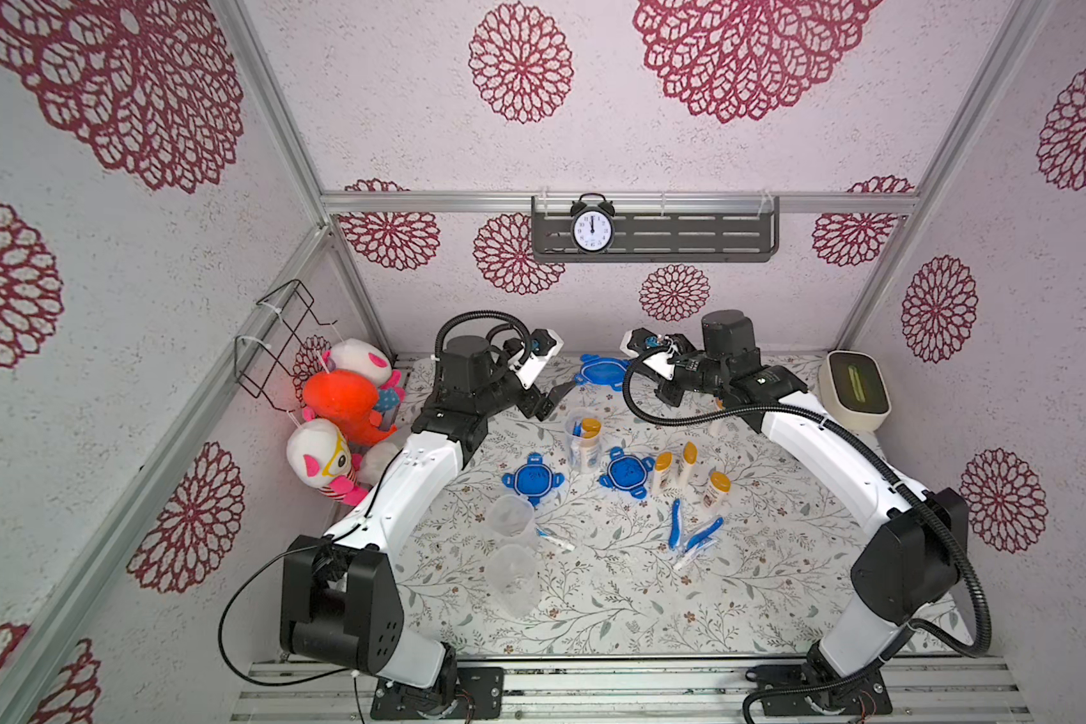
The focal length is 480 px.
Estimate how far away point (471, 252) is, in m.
1.058
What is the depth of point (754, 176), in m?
0.931
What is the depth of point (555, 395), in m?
0.732
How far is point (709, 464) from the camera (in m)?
1.037
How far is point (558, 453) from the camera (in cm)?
104.8
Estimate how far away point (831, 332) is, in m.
1.244
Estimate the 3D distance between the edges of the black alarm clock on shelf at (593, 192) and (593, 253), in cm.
12.2
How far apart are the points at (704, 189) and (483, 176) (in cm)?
43.7
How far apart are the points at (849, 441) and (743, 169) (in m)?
0.631
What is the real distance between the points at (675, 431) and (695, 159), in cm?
56.1
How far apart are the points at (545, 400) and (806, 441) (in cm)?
37.9
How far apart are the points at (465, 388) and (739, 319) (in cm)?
37.1
